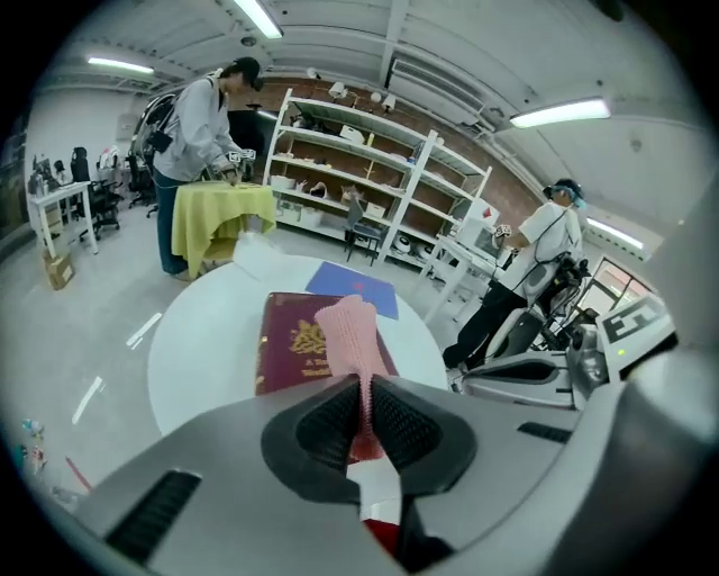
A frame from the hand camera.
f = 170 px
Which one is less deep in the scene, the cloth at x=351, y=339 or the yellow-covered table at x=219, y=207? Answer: cloth
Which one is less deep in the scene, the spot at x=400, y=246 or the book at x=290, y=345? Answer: book at x=290, y=345
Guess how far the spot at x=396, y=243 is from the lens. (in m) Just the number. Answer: 2.574
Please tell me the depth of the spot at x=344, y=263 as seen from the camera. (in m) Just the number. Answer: 2.067
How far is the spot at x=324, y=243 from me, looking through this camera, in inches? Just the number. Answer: 93.8
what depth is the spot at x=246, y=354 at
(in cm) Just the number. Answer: 18.8
